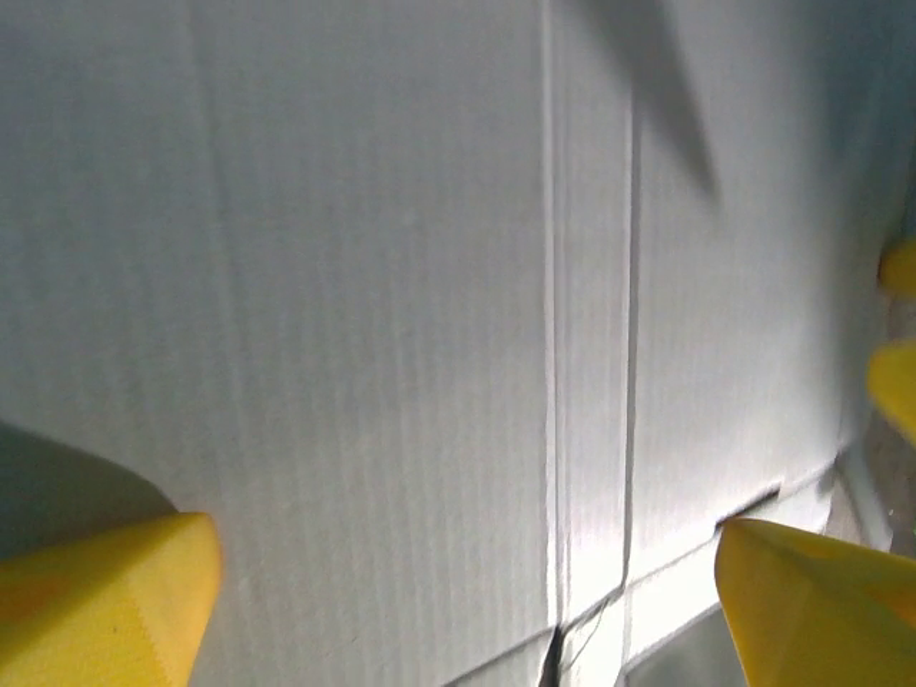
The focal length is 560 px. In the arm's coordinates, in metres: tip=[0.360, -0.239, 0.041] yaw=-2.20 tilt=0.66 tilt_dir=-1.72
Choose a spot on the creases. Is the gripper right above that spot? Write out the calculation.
Creases: pixel (551, 359)
Where the gripper would land: (388, 485)
Gap right in the picture: about 0.044 m
Gap up in the picture: about 0.021 m
Picture right, in the arm's axes = (cos(yaw), sin(yaw)) = (cos(-2.20), sin(-2.20)) = (-0.589, -0.808)
Picture up, in the arm's axes = (-sin(yaw), cos(yaw)) = (0.808, -0.589)
Move = gap right * picture right + gap up * picture up = 0.044 * (-0.589, -0.808) + 0.021 * (0.808, -0.589) = (-0.009, -0.048) m
Goal = tip + move = (0.360, -0.239) + (-0.009, -0.048) = (0.351, -0.287) m
Distance to move = sqrt((-0.009)^2 + (-0.048)^2) = 0.049 m
Lined up (within 0.02 m)? 0.049 >= 0.02, so no
